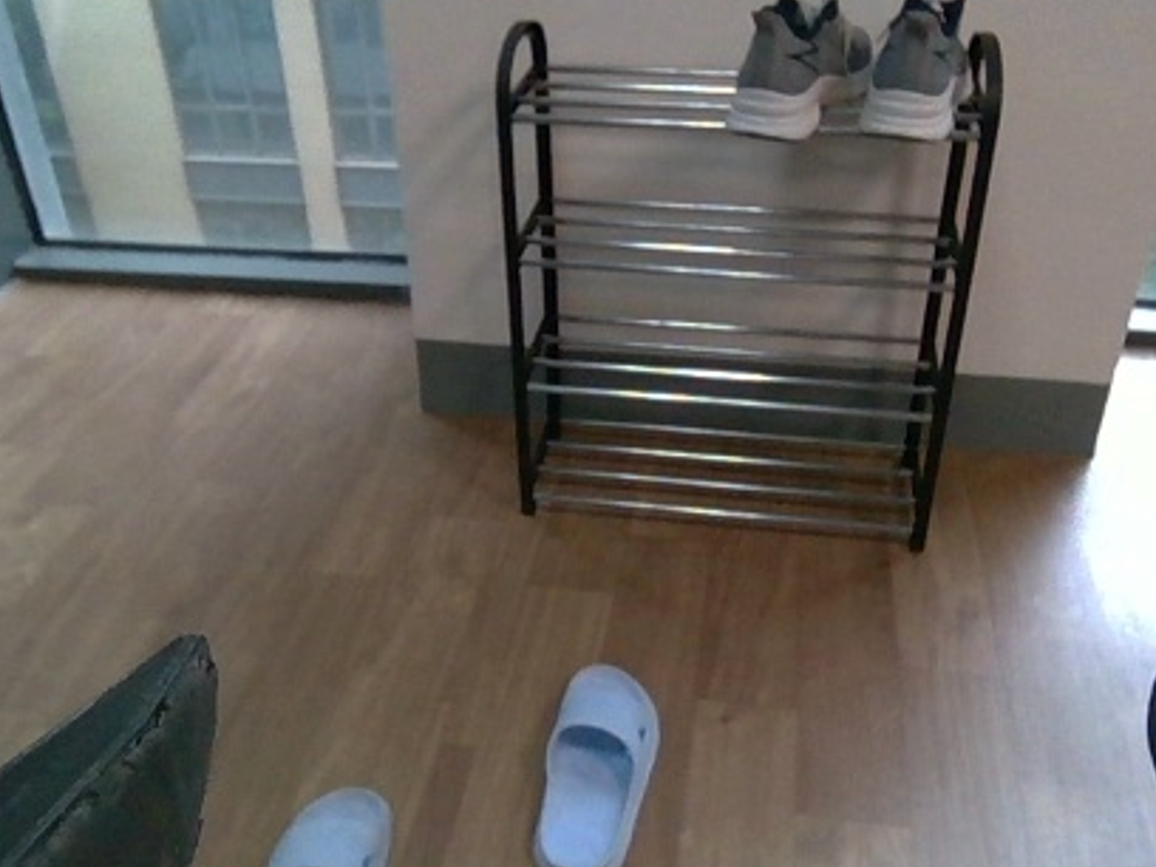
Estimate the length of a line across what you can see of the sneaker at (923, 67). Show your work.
Real span ≈ 12.0 cm
Opposite edges: (905, 136), (941, 2)
Span in the image = √((941 − 905)² + (136 − 2)²) = 139 px
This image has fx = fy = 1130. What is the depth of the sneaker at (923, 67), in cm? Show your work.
Depth = focal length × real span ÷ span in the image = 1130 × 12.0 ÷ 139 = 97.6 cm
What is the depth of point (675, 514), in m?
1.276
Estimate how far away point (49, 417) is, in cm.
148.6
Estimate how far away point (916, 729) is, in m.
1.016
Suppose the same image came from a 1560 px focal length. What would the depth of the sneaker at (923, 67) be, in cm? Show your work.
Depth = focal length × real span ÷ span in the image = 1560 × 12.0 ÷ 139 = 134.7 cm
